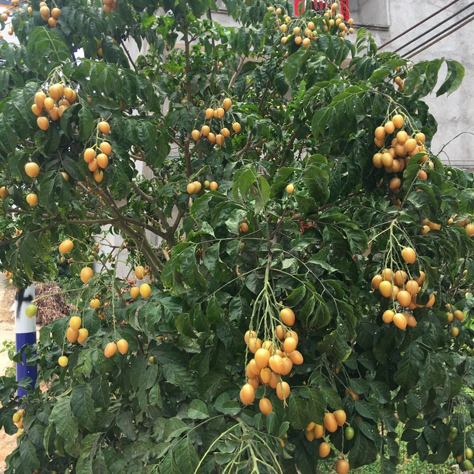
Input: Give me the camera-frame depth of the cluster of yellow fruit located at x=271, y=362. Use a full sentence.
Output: The estimated depth of the cluster of yellow fruit located at x=271, y=362 from the camera is 0.894 metres.
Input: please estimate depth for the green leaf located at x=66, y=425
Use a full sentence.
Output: The estimated depth of the green leaf located at x=66, y=425 from the camera is 1.095 metres.
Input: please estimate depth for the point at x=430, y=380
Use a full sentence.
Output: From the viewpoint of this photo, the point at x=430, y=380 is 1.026 metres away.
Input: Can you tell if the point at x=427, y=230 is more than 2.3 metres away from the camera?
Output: no
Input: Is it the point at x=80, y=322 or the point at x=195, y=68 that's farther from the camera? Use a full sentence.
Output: Depth comparison of the point at x=80, y=322 and the point at x=195, y=68: the farther is the point at x=195, y=68.
